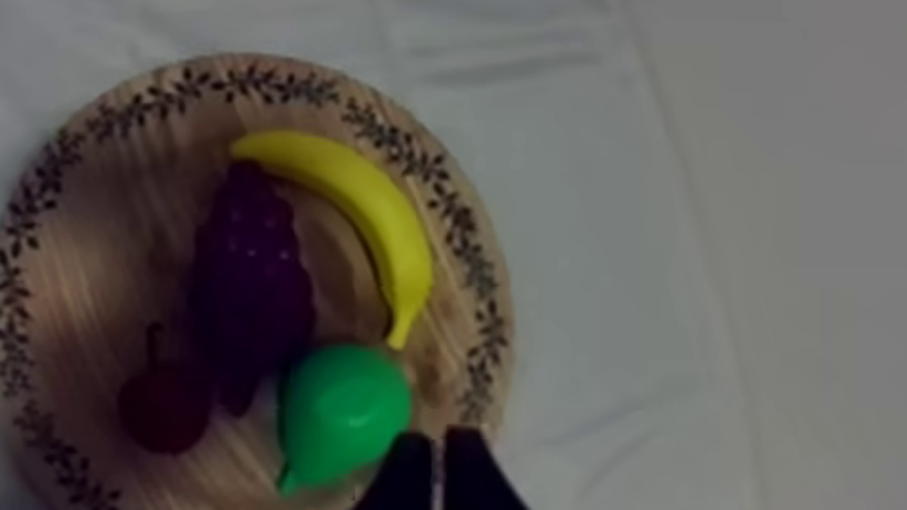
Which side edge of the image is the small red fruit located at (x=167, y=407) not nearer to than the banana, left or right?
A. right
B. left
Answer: A
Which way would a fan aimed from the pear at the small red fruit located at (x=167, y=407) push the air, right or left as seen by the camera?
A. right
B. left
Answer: B
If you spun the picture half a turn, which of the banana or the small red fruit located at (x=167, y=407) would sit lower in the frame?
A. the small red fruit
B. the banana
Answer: B
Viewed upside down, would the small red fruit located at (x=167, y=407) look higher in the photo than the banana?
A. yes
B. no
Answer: A
